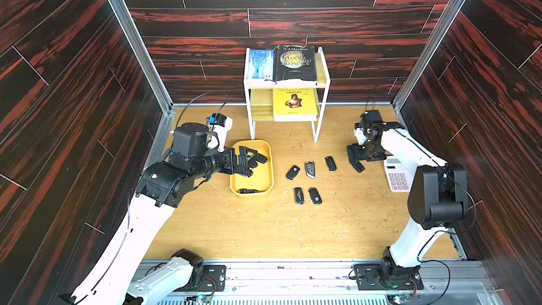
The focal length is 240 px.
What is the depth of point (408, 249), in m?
0.594
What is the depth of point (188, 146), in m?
0.472
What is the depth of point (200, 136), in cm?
49.2
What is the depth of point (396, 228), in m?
0.854
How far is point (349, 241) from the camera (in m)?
0.824
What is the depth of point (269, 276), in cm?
76.7
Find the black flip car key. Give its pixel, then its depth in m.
(292, 173), 0.981 m
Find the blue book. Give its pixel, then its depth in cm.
(263, 69), 86.4 cm
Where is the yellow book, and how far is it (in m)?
(290, 104), 0.968 m
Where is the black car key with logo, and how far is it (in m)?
(315, 196), 0.914 m
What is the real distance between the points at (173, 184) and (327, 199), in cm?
64.7
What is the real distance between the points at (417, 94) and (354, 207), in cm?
60.7
